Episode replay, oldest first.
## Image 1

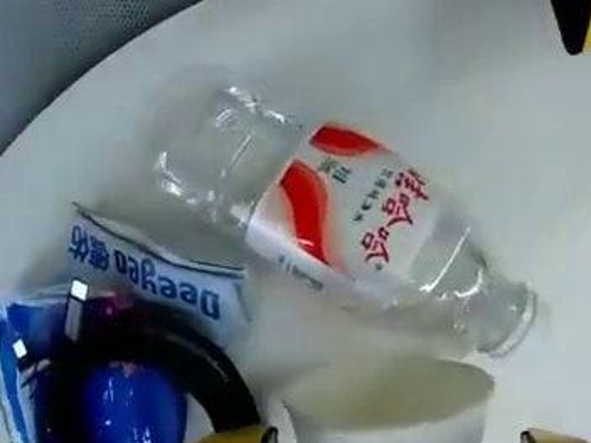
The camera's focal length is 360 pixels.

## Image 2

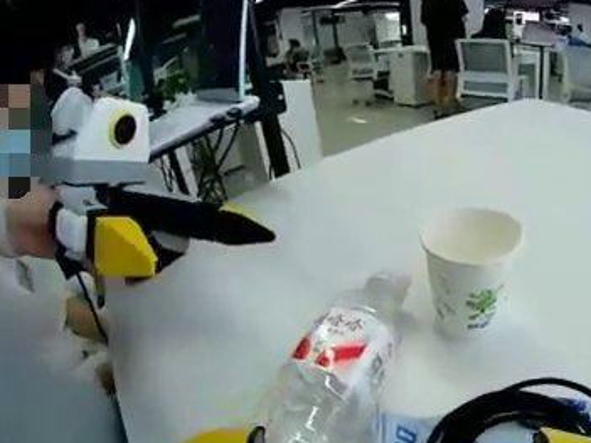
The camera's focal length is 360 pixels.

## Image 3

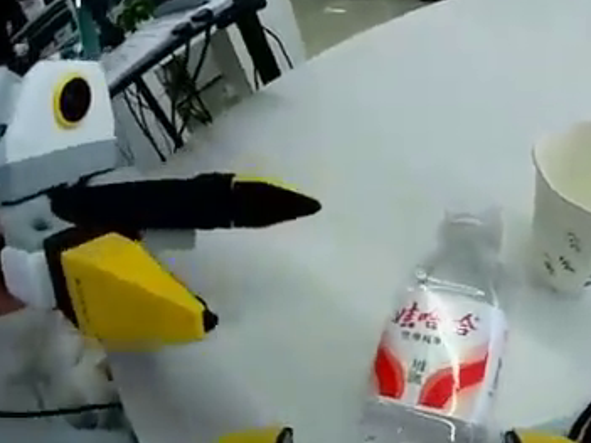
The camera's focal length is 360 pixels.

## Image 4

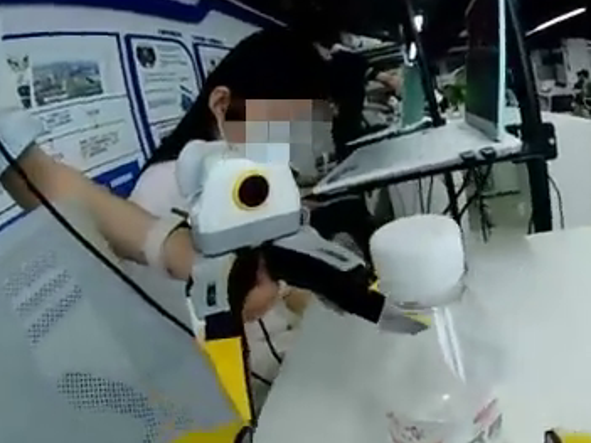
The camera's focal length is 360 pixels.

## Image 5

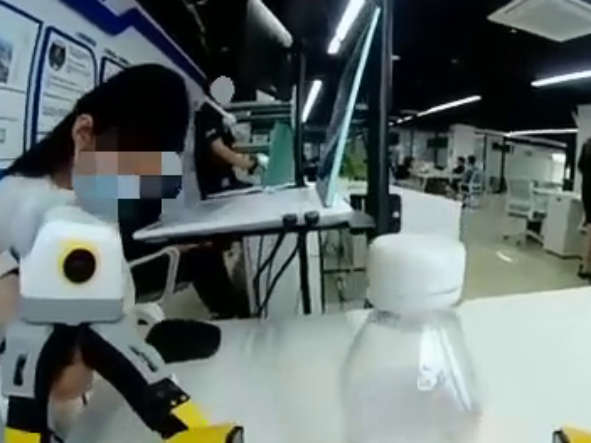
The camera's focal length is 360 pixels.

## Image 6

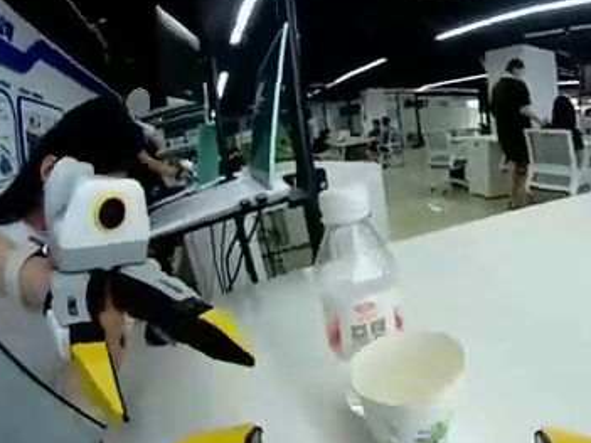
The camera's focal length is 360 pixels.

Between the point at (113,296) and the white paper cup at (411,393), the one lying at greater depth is the point at (113,296).
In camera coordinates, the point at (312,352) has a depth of 0.360 metres.
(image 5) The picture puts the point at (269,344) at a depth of 0.401 metres.
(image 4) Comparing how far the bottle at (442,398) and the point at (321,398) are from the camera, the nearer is the bottle at (442,398).
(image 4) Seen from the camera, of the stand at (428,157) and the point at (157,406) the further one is the stand at (428,157).
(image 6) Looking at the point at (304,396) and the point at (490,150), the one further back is the point at (490,150).
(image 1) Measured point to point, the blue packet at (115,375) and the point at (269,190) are 0.099 metres apart.
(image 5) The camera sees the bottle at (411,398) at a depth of 0.106 metres.
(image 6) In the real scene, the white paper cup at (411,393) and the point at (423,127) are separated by 5.464 metres, point to point.
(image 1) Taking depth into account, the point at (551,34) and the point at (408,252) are 0.224 metres apart.
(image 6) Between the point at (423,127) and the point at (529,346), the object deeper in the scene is the point at (423,127).
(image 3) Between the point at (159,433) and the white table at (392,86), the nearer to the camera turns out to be the point at (159,433).
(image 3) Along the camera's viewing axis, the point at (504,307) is 0.165 metres out.
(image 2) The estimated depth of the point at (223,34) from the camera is 0.512 metres.
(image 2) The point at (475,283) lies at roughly 0.195 metres from the camera.
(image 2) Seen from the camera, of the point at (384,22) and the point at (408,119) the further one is the point at (384,22).
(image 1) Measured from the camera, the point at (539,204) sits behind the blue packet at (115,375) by 0.030 metres.
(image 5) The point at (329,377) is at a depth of 0.321 metres.
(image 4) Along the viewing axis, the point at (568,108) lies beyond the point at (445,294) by 3.669 metres.
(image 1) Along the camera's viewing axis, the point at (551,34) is 0.184 metres out.
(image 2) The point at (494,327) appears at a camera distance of 0.231 metres.
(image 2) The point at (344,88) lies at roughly 4.627 metres from the camera.
